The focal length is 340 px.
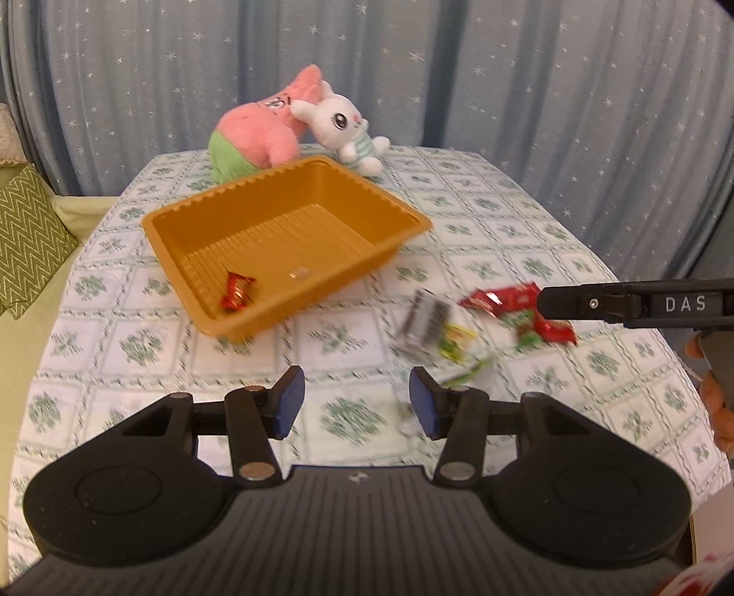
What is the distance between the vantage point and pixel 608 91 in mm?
614

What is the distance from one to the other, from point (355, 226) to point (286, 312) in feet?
0.584

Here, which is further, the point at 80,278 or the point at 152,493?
the point at 80,278

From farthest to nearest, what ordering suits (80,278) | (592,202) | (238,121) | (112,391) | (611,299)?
(592,202)
(238,121)
(80,278)
(112,391)
(611,299)

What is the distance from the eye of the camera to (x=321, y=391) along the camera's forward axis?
0.934 feet

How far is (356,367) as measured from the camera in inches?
12.04

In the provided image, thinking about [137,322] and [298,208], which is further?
[298,208]

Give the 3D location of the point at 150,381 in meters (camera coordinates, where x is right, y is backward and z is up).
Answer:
(-0.190, -0.264, -0.083)

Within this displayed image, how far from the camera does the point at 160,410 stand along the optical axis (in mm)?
81

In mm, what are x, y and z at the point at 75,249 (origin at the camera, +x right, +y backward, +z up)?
(-977, -880, 143)

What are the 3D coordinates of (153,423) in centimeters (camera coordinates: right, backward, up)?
(-5.6, -7.7, -3.7)

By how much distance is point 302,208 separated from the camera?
18.82 inches

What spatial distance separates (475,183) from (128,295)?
2.054 feet

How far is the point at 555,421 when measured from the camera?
0.077 meters

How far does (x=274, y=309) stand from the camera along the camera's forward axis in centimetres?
29.8

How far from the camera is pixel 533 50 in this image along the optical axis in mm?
640

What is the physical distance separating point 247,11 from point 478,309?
0.892m

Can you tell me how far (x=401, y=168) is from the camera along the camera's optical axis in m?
0.641

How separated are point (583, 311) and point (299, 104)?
500 millimetres

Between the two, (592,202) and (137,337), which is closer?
(137,337)

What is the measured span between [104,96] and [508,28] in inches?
45.66

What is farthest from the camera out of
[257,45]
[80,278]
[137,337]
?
[257,45]

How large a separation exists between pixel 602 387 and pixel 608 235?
101.1cm
